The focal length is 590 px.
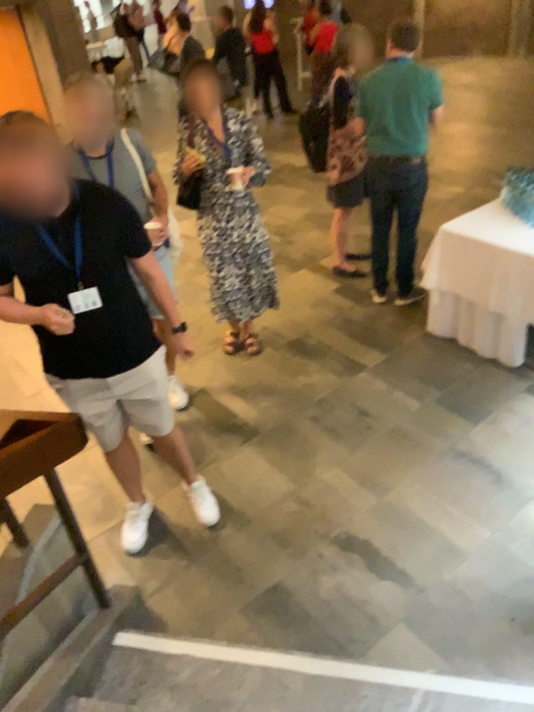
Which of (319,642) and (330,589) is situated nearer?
(319,642)

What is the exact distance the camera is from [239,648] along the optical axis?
2.06 meters

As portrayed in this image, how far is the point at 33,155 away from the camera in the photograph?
1.72 m

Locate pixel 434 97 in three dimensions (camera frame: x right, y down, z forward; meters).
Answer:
(0.98, -1.47, 3.44)

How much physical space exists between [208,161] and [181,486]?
69.5 inches

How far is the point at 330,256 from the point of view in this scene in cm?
465

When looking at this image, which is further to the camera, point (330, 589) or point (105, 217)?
point (330, 589)

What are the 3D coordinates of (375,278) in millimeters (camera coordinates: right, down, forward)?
(766, -490, 4098)

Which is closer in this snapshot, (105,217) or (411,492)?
(105,217)

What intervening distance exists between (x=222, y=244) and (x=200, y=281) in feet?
4.81

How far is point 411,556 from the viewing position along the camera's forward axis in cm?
242

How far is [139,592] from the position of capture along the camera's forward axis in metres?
2.40

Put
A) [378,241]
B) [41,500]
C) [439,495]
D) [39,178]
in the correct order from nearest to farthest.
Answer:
[39,178] < [41,500] < [439,495] < [378,241]

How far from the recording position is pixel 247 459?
9.85 feet

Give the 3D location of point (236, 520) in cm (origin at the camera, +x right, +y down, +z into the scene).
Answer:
(-13, 79, 269)

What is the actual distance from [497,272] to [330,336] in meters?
1.07

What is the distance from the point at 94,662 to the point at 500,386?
7.80ft

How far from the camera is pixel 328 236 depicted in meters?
4.97

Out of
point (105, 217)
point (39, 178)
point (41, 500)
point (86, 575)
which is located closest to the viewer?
point (39, 178)

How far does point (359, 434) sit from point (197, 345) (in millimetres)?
1361

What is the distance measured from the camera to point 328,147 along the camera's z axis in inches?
155

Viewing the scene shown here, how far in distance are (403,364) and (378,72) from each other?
1.74 meters

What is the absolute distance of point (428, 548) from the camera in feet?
8.01
